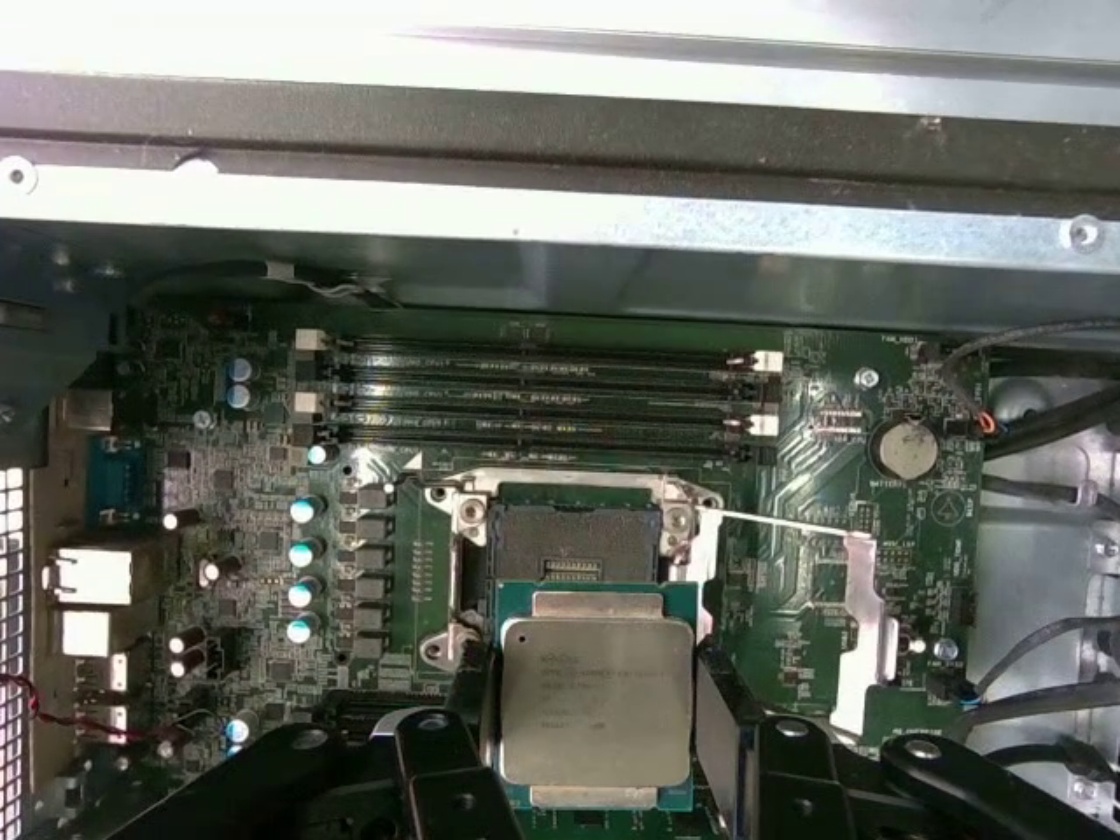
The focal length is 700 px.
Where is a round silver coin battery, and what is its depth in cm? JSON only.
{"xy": [905, 448], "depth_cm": 23.6}
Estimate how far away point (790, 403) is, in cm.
24.1
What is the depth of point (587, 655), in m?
0.151
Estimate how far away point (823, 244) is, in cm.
9.0
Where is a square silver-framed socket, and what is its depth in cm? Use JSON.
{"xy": [569, 545], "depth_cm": 24.0}
